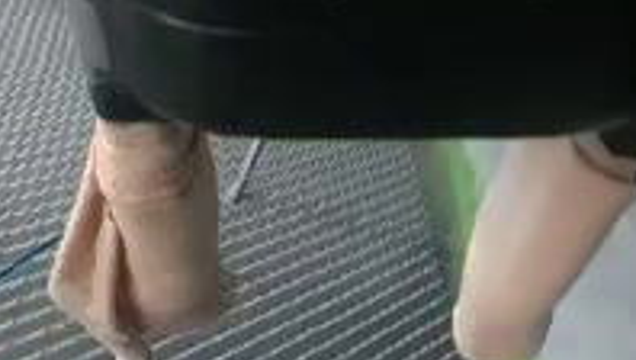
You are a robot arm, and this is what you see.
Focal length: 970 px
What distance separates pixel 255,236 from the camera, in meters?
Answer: Around 0.756 meters.
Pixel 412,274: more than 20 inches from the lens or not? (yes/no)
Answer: Yes.
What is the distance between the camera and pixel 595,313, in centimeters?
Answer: Around 86.8 centimeters.
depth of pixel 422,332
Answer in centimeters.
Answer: Around 74.4 centimeters.
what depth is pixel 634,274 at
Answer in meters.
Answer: Around 0.955 meters.
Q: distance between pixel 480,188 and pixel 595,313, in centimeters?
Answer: Around 17.3 centimeters.
